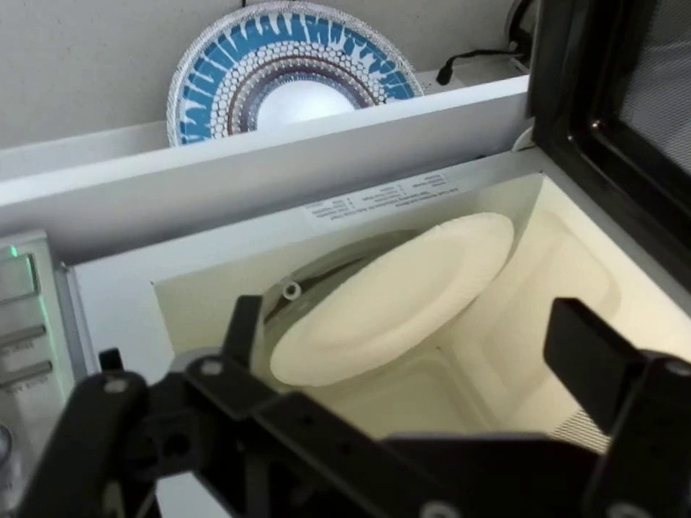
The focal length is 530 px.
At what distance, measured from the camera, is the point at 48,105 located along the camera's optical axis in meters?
0.758

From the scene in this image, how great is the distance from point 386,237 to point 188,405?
0.303m

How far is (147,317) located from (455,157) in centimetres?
27.6

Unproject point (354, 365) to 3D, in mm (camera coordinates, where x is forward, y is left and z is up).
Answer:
(519, -8, -104)

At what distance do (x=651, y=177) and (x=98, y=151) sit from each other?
0.750m

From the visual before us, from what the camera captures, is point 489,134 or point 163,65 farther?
point 163,65

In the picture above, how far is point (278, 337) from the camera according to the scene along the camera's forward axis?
0.396 meters

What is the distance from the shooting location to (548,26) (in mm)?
346

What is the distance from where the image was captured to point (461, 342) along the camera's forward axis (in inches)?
24.24

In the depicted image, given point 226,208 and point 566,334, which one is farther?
point 226,208

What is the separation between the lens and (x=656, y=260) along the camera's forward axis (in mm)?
381

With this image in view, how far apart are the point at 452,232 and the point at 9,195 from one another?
0.295m

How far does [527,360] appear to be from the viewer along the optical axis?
534 millimetres

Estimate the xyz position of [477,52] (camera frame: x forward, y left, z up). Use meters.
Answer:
(1.086, -0.262, 0.415)

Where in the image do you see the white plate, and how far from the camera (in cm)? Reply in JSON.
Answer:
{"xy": [387, 306], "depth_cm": 46.6}

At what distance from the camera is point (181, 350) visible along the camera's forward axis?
14.79 inches

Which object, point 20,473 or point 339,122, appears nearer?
point 20,473

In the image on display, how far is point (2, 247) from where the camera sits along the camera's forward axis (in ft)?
0.894
